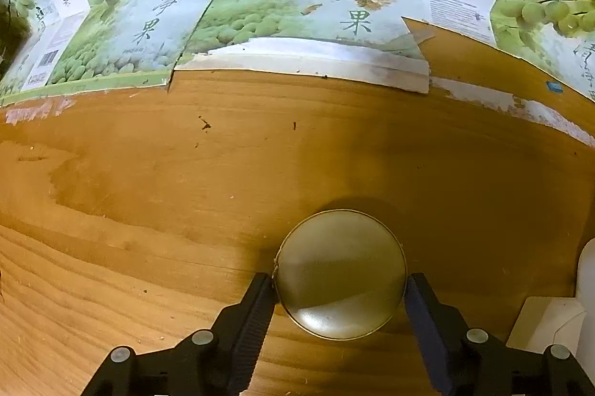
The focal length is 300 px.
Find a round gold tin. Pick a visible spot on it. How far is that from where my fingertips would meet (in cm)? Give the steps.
Where the fingertips would meet: pixel (336, 281), depth ≈ 13.1 cm
Round gold tin: pixel (340, 273), depth ≈ 10.8 cm
Ahead = object depth - fingertip depth = 10.8 - 13.1 = -2.3 cm
Right of the fingertips ≈ 0.1 cm
Down from the fingertips ≈ -0.9 cm
Total distance = sqrt(ahead^2 + right^2 + down^2) = sqrt((-2.3)^2 + 0.1^2 + (-0.9)^2) = 2.5 cm
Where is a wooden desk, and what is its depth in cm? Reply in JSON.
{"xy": [121, 196], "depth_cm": 12.9}
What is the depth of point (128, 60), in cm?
14.9
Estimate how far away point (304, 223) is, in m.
0.119
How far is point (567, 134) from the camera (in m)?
0.161
